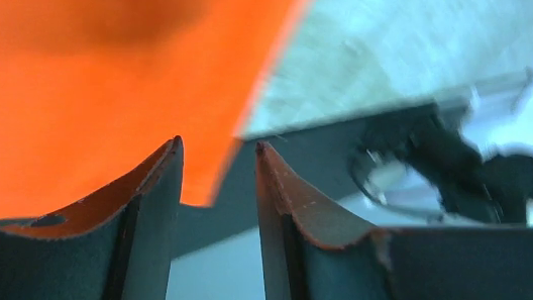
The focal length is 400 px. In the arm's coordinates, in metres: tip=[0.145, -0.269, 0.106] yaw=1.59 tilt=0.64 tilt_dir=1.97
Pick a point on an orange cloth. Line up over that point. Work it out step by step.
Orange cloth: pixel (106, 2)
Spot straight below the gripper: (126, 45)
Gap right in the image ≈ -0.005 m
Gap up in the image ≈ 0.027 m
Image right, in the arm's axes = (cos(yaw), sin(yaw)) = (cos(1.59), sin(1.59)) = (-0.019, 1.000)
Image up, in the arm's axes = (-sin(yaw), cos(yaw)) = (-1.000, -0.019)
Move = gap right · image right + gap up · image up = -0.005 · (-0.019, 1.000) + 0.027 · (-1.000, -0.019) = (-0.027, -0.006) m
Goal = tip + move = (0.145, -0.269) + (-0.027, -0.006) = (0.118, -0.275) m
Distance to move = √((-0.027)² + (-0.006)²) = 0.028 m
Already lined up (within 0.02 m)? 0.028 ≥ 0.02, so no
